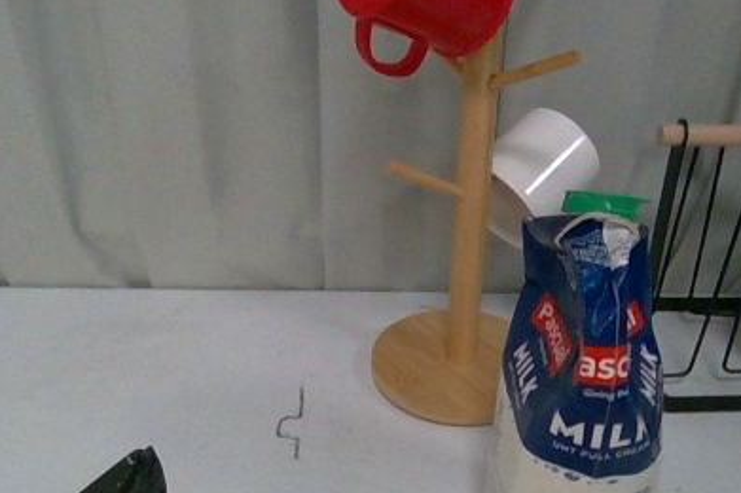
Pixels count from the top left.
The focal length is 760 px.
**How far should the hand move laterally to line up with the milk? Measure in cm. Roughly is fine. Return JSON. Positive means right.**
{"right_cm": 7}

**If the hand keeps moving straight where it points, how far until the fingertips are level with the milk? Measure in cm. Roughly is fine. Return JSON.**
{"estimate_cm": 15}

